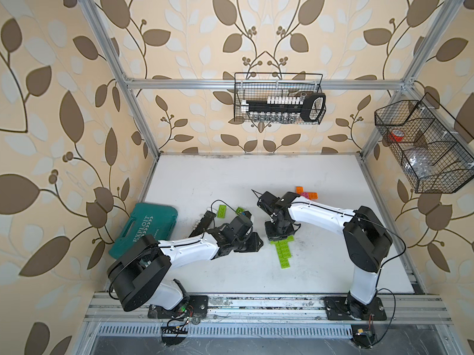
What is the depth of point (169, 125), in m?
1.12
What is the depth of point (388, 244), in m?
0.51
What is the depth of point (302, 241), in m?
0.91
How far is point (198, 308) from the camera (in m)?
0.75
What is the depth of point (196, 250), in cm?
54.4
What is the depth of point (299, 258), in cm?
87.0
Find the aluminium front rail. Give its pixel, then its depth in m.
(222, 309), 0.766 m
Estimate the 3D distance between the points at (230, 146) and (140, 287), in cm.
88.9
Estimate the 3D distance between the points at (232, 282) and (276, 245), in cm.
22.4
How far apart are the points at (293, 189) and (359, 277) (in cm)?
53.0
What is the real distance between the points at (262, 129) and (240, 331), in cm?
86.8
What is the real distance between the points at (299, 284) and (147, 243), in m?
0.60
